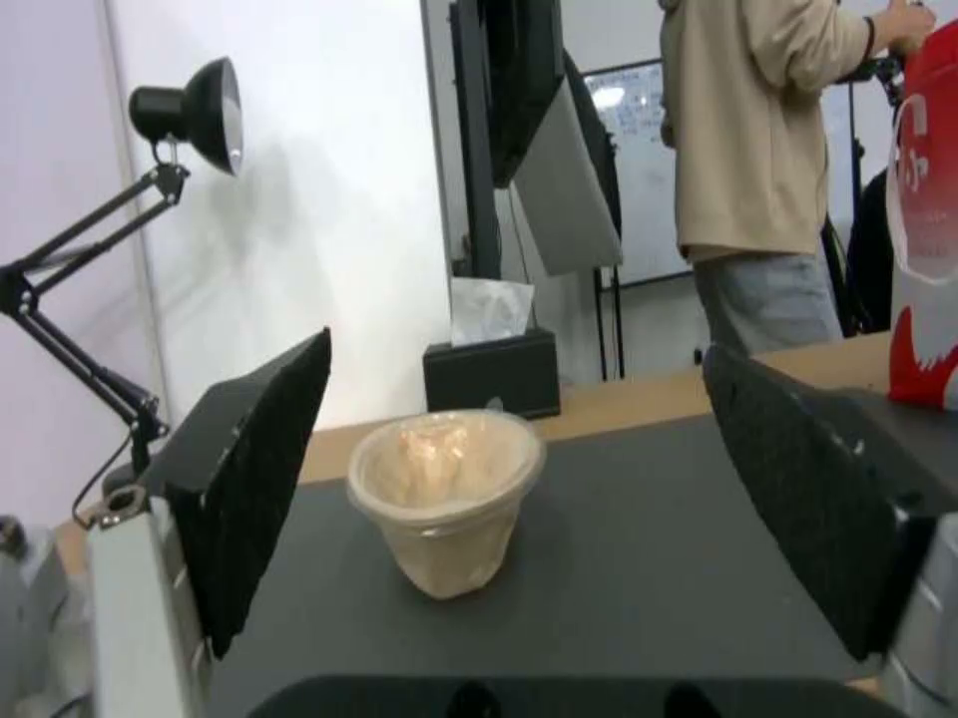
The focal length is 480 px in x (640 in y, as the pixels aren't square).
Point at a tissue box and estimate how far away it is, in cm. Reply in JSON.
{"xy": [510, 375], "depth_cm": 72.2}
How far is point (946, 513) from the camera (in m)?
0.069
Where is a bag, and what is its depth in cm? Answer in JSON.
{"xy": [923, 178], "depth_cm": 45.5}
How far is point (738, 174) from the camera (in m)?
1.193
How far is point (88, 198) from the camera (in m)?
0.829
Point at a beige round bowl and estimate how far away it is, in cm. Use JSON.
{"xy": [444, 480], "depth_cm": 45.1}
